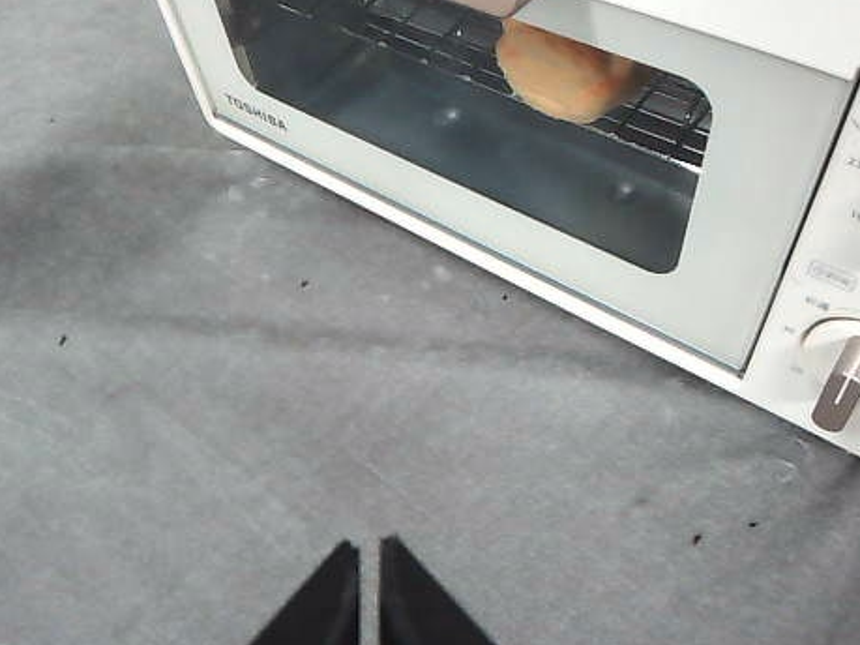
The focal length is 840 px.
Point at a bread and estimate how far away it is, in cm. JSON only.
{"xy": [551, 87], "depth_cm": 29.6}
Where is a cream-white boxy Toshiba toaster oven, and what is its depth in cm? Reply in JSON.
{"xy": [722, 227], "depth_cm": 27.1}
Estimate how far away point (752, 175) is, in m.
0.25
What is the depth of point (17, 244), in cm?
47.3
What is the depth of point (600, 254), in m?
0.33
